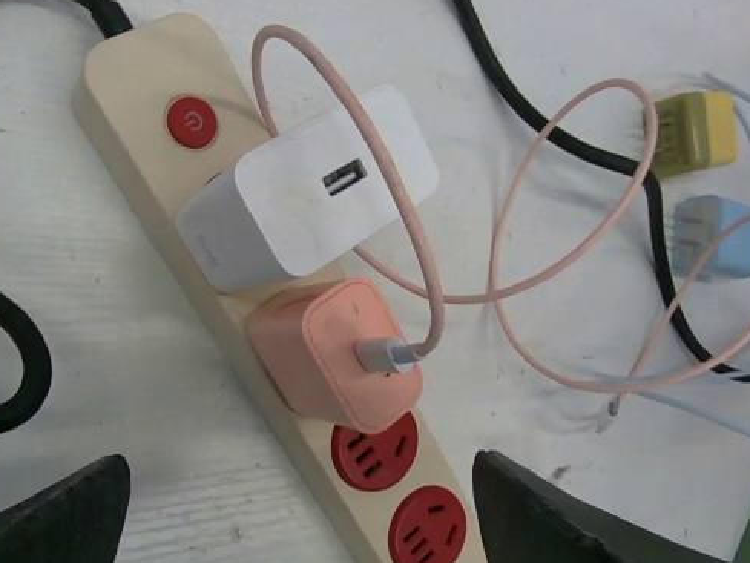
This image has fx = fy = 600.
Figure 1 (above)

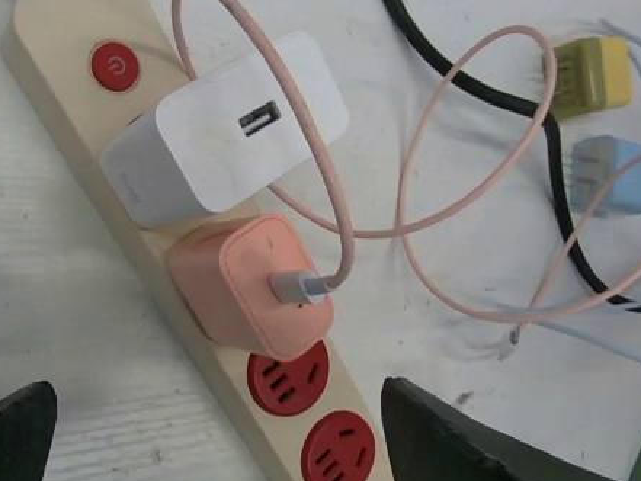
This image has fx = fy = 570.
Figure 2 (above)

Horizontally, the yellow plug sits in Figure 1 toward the right.
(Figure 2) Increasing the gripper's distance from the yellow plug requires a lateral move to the left.
